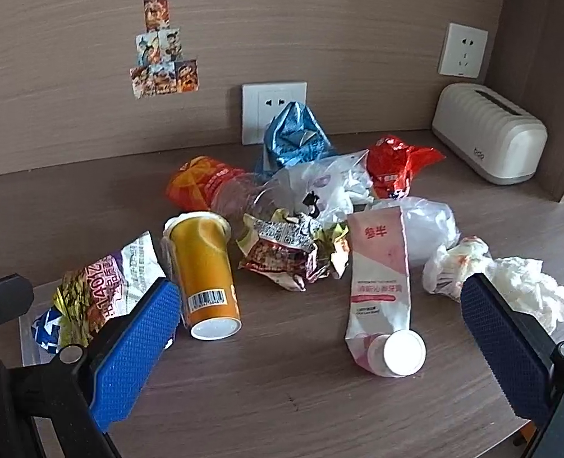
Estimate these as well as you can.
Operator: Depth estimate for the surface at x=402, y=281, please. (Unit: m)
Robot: 0.260 m.
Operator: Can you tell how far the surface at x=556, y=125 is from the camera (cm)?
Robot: Estimated at 35.3 cm.
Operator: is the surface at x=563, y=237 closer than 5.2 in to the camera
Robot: no
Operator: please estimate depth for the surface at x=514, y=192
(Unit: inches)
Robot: 15.4 in from the camera.
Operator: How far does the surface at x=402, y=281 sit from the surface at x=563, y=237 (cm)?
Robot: Looks like 26.1 cm.
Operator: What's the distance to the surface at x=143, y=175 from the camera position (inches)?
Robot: Maybe 15.5 in.
